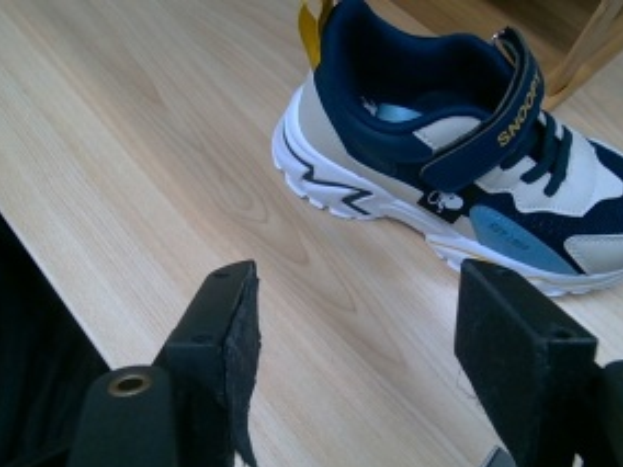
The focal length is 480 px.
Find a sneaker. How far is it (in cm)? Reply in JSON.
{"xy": [417, 141], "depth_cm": 21.3}
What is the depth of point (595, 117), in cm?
31.9
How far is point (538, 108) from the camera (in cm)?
21.7
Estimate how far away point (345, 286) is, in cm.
27.0
